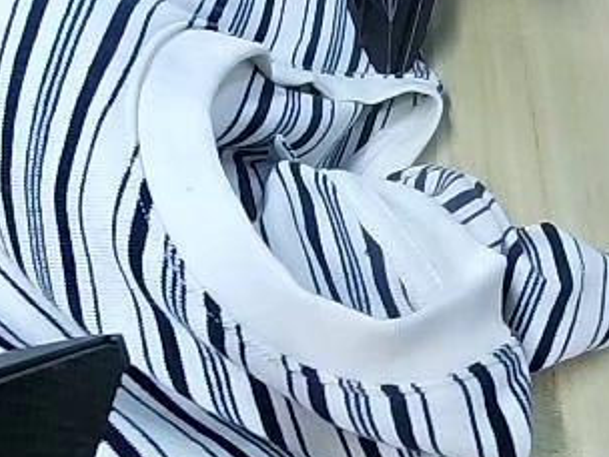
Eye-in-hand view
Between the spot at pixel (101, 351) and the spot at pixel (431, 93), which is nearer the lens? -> spot at pixel (101, 351)
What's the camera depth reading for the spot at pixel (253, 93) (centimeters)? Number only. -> 18.2
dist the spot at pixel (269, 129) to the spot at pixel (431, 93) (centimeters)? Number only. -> 7.7
